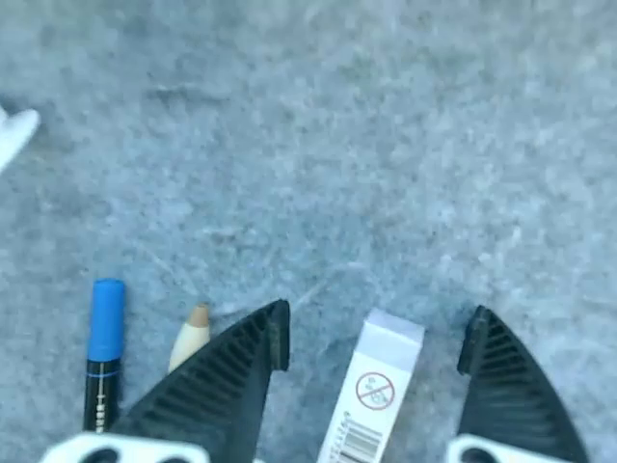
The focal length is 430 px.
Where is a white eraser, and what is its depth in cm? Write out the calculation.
Pixel: (388, 346)
Endpoints: (343, 384), (400, 403)
Span in pixels = √((400 − 343)² + (403 − 384)²) = 60 px
Real span ≈ 1.5 cm
Depth = focal length × real span / span in pixels = 430 × 1.5 / 60 = 10.8 cm
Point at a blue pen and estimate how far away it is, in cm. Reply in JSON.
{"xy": [106, 342], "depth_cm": 14.1}
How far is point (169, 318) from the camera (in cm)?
14.0
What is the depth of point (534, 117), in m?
0.116
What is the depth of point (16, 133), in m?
0.147
